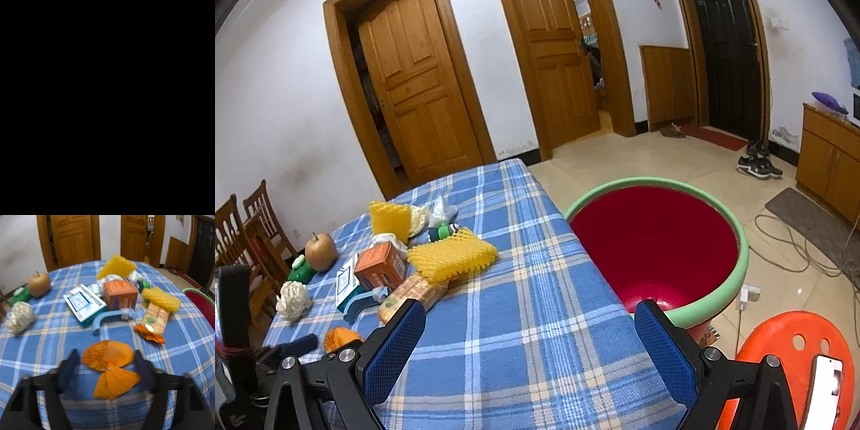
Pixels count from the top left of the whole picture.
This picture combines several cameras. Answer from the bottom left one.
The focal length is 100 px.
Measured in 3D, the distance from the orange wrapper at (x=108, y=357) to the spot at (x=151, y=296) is 13 cm.
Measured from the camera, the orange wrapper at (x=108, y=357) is 11 cm away.
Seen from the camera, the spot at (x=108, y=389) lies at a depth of 9 cm.
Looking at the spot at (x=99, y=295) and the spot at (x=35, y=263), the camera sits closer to the spot at (x=99, y=295).
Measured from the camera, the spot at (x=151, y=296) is 17 cm away.
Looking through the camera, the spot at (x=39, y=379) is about 6 cm away.
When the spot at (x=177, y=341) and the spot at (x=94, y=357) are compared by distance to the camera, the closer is the spot at (x=94, y=357).
